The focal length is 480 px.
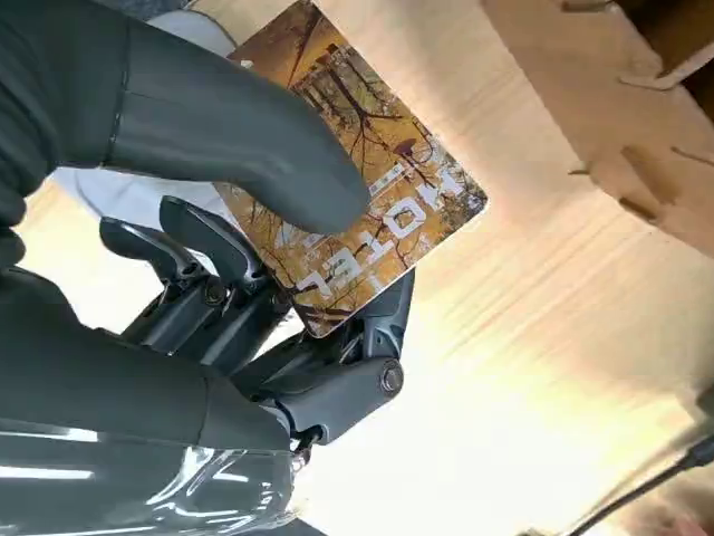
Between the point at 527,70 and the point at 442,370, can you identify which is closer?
the point at 527,70

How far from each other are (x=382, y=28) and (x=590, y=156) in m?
0.108

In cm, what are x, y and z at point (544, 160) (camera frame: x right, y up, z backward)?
(9.1, 5.2, -23.3)

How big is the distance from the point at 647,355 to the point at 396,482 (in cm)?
18.3

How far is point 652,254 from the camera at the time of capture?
10.38 inches

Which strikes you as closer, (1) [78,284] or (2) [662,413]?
(1) [78,284]

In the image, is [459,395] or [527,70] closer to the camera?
[527,70]

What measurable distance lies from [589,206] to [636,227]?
0.107 feet

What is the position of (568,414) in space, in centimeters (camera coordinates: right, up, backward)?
(14.0, -9.7, -31.6)

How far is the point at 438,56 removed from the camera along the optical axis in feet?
0.678

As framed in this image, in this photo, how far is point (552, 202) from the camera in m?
0.244

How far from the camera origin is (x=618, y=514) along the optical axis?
36.8 centimetres

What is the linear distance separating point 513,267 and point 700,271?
4.43 inches

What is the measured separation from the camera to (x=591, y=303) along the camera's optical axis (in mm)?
275

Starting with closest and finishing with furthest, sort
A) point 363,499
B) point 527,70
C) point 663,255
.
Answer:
point 527,70 → point 663,255 → point 363,499

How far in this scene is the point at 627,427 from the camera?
326 millimetres

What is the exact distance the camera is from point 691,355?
30.1 centimetres

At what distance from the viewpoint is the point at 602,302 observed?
0.275 metres

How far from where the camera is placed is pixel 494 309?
27.0 cm

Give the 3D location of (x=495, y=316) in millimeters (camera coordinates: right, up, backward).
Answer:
(78, -27, -273)

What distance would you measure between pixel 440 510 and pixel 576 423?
11.7cm

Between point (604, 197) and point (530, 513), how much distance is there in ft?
0.818

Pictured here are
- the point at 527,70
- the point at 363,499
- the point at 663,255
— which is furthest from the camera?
the point at 363,499
